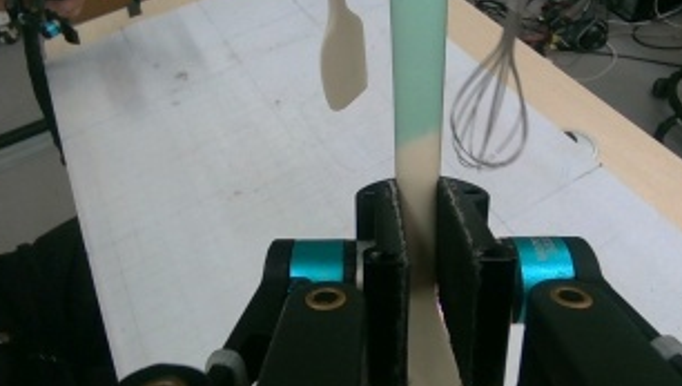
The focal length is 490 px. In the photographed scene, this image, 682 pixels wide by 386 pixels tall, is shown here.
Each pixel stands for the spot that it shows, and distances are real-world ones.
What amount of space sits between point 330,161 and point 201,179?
147 millimetres

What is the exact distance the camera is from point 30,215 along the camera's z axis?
1.42 meters

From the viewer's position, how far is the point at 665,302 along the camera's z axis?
39.3 centimetres

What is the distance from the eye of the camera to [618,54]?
1527 millimetres

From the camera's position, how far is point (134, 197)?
55.0cm

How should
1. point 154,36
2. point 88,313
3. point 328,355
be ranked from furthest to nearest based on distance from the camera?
point 154,36, point 88,313, point 328,355

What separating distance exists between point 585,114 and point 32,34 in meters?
0.73

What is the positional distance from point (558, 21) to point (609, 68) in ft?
0.83

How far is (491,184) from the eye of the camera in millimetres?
493

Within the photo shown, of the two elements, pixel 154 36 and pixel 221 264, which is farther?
pixel 154 36

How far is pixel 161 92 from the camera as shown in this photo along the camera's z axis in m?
0.66

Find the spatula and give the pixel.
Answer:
(342, 45)

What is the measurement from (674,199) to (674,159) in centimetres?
5.7

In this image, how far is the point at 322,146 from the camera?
22.02 inches

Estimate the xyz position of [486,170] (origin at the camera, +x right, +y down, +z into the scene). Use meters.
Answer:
(0.154, -0.024, 0.505)

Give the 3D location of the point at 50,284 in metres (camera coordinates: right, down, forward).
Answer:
(-0.378, 0.119, 0.647)

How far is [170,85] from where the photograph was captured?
666 mm

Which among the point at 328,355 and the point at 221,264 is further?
the point at 221,264
